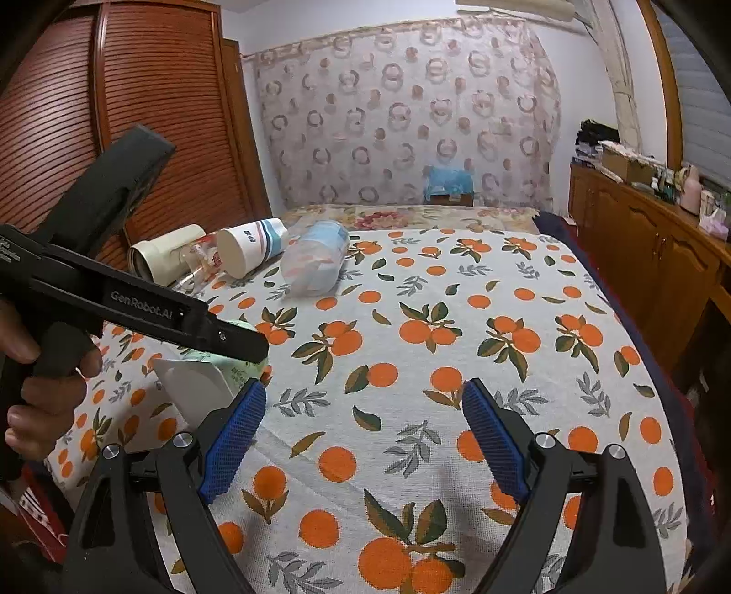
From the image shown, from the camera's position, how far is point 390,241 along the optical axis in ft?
1.209

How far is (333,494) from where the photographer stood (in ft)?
0.399

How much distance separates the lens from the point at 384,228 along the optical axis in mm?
1174

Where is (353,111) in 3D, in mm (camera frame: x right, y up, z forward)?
(-83, 1456, 1722)

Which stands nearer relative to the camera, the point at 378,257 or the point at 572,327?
the point at 572,327

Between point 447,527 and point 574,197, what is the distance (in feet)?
7.580

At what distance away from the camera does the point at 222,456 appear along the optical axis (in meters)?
0.069

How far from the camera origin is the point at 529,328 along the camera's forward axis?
0.648 ft

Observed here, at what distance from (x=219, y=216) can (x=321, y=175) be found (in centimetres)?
118.7

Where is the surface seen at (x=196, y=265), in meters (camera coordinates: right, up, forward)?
(-0.223, 0.056, 0.325)

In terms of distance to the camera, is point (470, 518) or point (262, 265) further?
point (262, 265)

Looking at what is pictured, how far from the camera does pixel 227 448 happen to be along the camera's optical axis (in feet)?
0.243

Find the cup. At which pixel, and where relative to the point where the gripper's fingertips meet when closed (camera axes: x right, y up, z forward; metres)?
(206, 379), offset (-0.088, -0.003, 0.005)

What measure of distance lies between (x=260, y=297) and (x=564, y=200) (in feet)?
7.493

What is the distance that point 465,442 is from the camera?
13.6 centimetres

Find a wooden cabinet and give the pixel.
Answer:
(663, 256)

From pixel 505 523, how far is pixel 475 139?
7.033ft

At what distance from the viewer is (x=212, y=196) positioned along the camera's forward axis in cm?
107.5

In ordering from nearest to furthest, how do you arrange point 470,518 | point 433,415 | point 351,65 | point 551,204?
point 470,518, point 433,415, point 351,65, point 551,204
